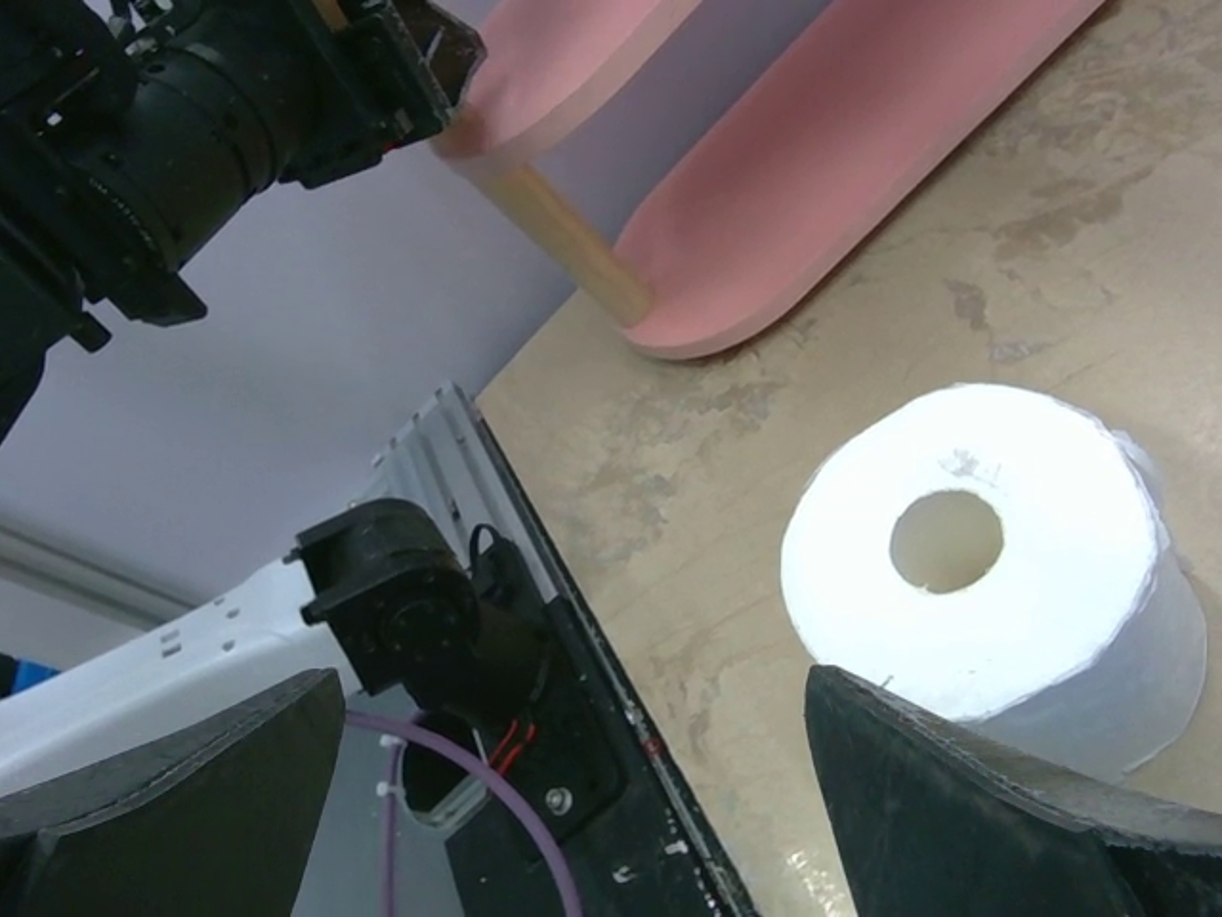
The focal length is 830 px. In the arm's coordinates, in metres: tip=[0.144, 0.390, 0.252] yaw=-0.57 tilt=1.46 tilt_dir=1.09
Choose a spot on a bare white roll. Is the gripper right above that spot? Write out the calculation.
Bare white roll: at (988, 574)
Spot straight below the gripper: (998, 904)
Gap right in the picture ≈ 0.051 m
Gap up in the picture ≈ 0.066 m
Picture right, in the arm's axes = (cos(yaw), sin(yaw)) = (cos(-0.57), sin(-0.57)) = (0.842, -0.540)
Picture up, in the arm's axes = (-sin(yaw), cos(yaw)) = (0.540, 0.842)
Move = gap right · picture right + gap up · picture up = 0.051 · (0.842, -0.540) + 0.066 · (0.540, 0.842) = (0.079, 0.028) m
New position = tip + move = (0.144, 0.390) + (0.079, 0.028) = (0.223, 0.418) m
Length of the move = √(0.079² + 0.028²) = 0.084 m
Lined up (within 0.02 m)? 0.084 ≥ 0.02, so no
